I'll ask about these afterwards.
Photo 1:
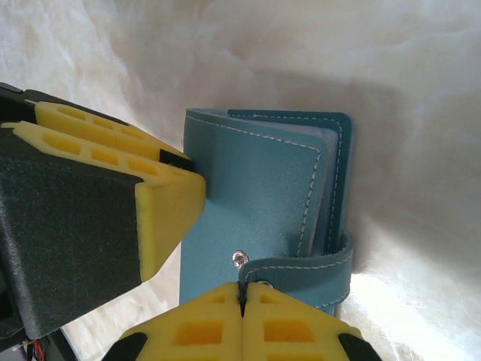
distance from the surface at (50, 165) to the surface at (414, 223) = 0.110 metres
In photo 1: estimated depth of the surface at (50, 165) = 0.072 metres
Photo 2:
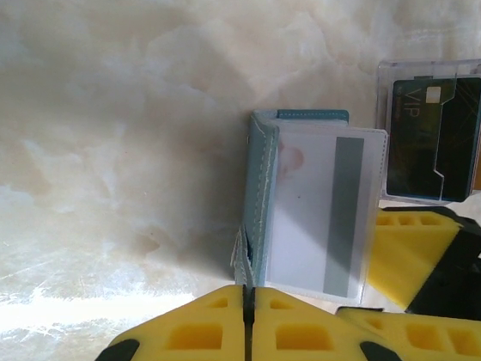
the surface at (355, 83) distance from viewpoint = 0.228 metres
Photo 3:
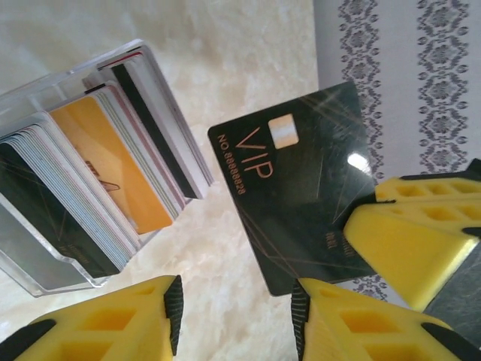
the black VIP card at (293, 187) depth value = 0.114 metres
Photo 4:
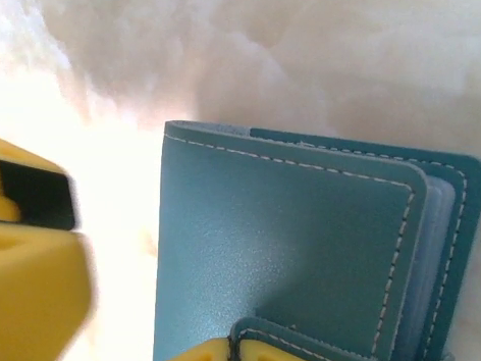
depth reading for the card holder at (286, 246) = 0.086 metres
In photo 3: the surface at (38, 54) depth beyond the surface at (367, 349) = 0.123 metres
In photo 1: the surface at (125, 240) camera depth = 0.089 metres
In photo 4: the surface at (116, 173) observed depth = 0.148 metres
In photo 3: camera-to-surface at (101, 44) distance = 0.213 metres
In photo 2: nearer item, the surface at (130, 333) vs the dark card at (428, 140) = The surface at (130, 333)
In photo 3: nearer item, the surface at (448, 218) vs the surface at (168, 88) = The surface at (448, 218)
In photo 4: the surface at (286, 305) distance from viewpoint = 0.087 metres
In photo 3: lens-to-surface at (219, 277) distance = 0.328 metres
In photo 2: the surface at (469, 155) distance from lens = 0.231 metres
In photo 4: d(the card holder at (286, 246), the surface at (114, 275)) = 0.094 metres
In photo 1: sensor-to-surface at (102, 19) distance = 0.190 metres
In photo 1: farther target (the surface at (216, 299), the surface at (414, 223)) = The surface at (414, 223)
